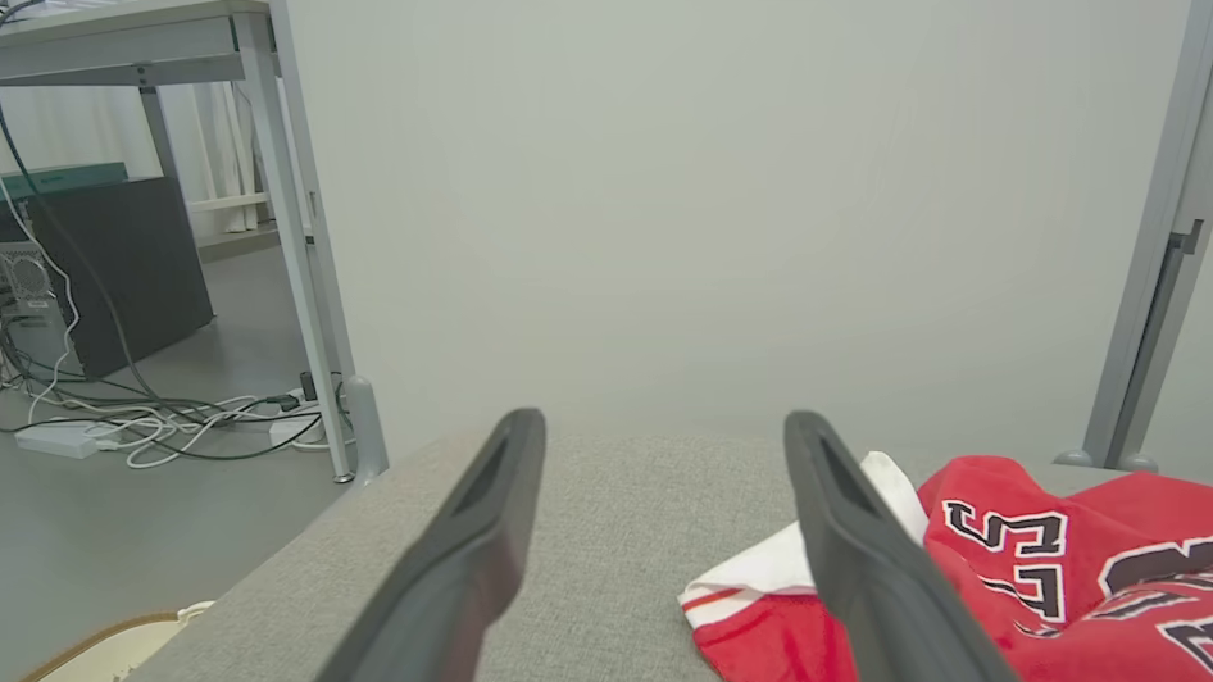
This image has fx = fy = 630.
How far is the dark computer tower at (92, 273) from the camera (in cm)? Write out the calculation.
Actual size: about 45.3 cm
Edges: (70, 190), (118, 369)
Size in pixels = sqrt((118 - 70)^2 + (369 - 190)^2) = 185 px
Distance = focal length * actual size / size in pixels = 630 * 45.3 / 185 = 154.3 cm
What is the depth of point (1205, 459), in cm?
68.4
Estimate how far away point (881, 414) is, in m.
0.747
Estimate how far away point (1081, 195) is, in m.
0.609
